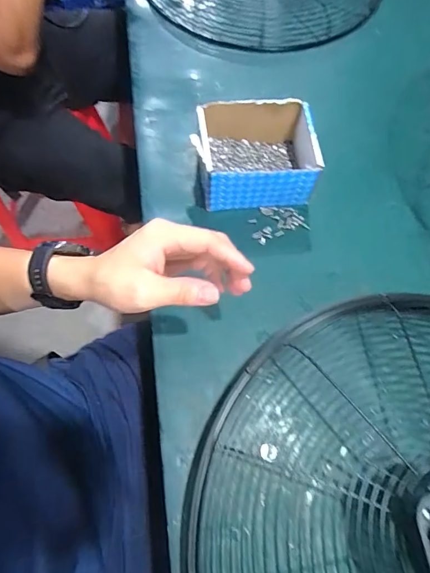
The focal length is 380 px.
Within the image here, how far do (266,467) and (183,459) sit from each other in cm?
8.1

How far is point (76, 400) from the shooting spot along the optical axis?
46.4cm

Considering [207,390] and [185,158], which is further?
[185,158]

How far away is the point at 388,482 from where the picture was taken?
0.360m

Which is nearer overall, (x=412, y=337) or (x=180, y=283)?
(x=180, y=283)

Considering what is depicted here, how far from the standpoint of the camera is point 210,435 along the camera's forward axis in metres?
0.374

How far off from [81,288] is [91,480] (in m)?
0.232

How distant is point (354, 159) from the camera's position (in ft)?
1.650

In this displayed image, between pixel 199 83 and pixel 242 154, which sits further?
pixel 199 83

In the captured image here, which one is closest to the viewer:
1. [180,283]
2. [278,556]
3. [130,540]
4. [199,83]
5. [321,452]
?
[180,283]

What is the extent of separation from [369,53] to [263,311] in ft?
1.519

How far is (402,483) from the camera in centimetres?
35.7

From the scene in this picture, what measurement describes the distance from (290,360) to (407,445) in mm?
138

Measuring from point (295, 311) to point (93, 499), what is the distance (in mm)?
295

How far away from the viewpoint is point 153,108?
0.531 metres

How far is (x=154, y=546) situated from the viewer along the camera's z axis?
46.8cm

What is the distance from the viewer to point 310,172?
0.414 m

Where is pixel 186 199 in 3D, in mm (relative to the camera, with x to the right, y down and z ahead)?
(-35, -110, 477)

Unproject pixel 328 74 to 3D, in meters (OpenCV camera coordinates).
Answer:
(0.176, -0.326, 0.577)

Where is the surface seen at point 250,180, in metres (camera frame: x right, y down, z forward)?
(0.040, -0.118, 0.420)

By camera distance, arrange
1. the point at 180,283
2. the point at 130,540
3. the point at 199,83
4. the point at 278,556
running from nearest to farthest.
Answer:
the point at 180,283 < the point at 278,556 < the point at 130,540 < the point at 199,83

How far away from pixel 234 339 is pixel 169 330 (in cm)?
7.0

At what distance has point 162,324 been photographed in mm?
417
